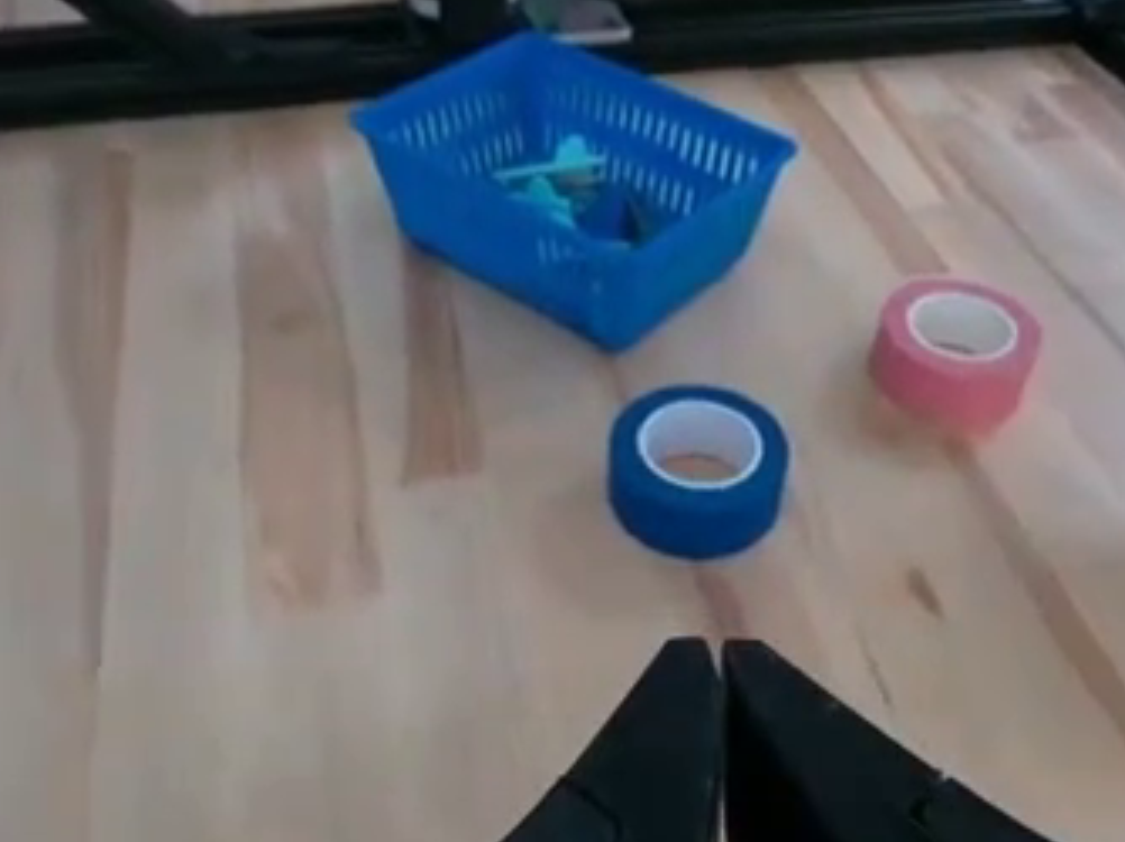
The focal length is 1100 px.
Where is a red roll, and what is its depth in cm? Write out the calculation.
Location: (958, 338)
Edges: (880, 324), (1027, 382)
Size in pixels = √((1027 - 880)² + (382 - 324)²) = 158 px
Actual size ≈ 5.9 cm
Distance from the camera = focal length · actual size / size in pixels = 1100 · 5.9 / 158 = 41.1 cm
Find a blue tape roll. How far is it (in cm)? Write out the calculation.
Location: (695, 516)
Edges: (611, 473), (786, 473)
Size in pixels = 786 - 611 = 175 px
Actual size ≈ 5.8 cm
Distance from the camera = focal length · actual size / size in pixels = 1100 · 5.8 / 175 = 36.5 cm
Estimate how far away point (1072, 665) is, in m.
0.347
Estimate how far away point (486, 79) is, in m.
0.485
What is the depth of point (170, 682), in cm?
32.6
